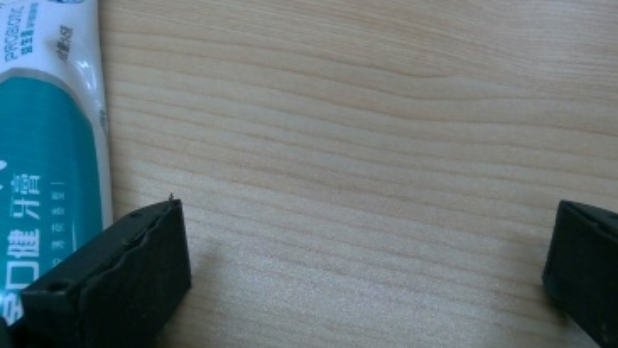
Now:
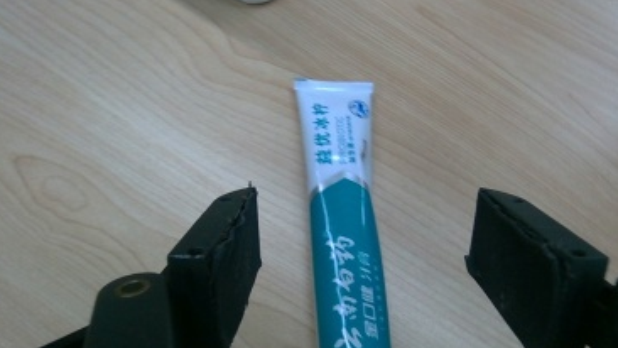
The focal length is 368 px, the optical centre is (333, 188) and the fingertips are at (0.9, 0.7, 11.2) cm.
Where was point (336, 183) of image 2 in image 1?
out of view
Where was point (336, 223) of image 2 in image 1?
out of view
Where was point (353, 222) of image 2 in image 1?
[14, 134]
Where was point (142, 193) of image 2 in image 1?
out of view
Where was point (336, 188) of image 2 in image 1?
out of view
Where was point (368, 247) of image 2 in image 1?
[43, 165]
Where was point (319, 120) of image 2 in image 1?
out of view
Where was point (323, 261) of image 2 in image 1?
out of view
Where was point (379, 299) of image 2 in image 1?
[56, 248]
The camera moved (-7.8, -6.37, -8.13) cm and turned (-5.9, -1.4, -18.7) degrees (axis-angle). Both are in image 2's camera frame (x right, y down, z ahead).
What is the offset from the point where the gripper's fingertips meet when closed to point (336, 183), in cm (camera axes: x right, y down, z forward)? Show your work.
Match in image 1: out of view, so can't triangulate
Depth by eye ≈ 17.9 cm
Right of the camera = (x − centre x) × depth ÷ focal length = (336 − 333) × 17.9 ÷ 368 = 0.1 cm
Down from the camera = (y − centre y) × depth ÷ focal length = (183 − 188) × 17.9 ÷ 368 = -0.2 cm
From the fingertips = (right, down, depth) − fingertips = (0.1, -0.2, 17.9) − (0.9, 0.7, 11.2) = (-0.8, -0.9, 6.7) cm
Would closing now pinch that exact spot? no
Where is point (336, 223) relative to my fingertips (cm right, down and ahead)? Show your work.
Match in image 1: out of view, so can't triangulate
Depth by eye ≈ 17.1 cm
Right of the camera = (x − centre x) × depth ÷ focal length = (336 − 333) × 17.1 ÷ 368 = 0.1 cm
Down from the camera = (y − centre y) × depth ÷ focal length = (223 − 188) × 17.1 ÷ 368 = 1.6 cm
From the fingertips = (right, down, depth) − fingertips = (0.1, 1.6, 17.1) − (0.9, 0.7, 11.2) = (-0.8, 0.9, 5.9) cm
Would closing now pinch that exact spot? no
